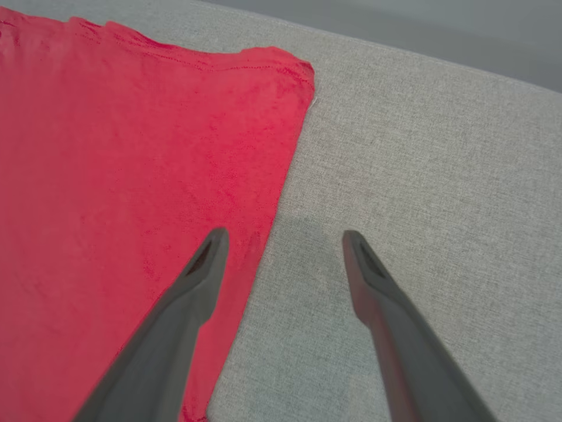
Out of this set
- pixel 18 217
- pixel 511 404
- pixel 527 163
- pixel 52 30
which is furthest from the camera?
pixel 52 30

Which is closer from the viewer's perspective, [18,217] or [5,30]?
[18,217]

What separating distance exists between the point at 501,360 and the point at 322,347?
0.396 feet

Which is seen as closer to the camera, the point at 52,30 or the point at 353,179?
the point at 353,179

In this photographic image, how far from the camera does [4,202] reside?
233mm

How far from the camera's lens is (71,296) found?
21.9 centimetres

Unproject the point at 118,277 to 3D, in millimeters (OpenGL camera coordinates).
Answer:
(-124, -51, -215)

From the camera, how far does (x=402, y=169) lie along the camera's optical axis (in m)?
0.212

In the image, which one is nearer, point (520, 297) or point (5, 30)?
point (520, 297)

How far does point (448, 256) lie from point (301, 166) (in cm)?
12.1

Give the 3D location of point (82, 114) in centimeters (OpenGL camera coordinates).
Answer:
(-16.9, 8.2, -23.7)

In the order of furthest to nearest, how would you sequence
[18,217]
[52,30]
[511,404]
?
[52,30], [18,217], [511,404]

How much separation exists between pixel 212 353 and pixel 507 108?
0.941 feet

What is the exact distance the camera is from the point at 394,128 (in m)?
0.218

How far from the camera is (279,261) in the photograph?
0.684ft

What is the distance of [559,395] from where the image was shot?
0.612 ft

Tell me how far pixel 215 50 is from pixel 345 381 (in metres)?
0.278

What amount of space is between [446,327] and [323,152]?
0.149 meters

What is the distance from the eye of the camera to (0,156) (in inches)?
9.40

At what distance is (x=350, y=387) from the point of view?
19.6 cm

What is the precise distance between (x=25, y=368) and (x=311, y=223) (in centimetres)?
26.1

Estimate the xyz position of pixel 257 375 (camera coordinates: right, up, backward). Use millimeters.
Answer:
(-16, -117, -202)

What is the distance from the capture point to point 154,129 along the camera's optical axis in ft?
0.753
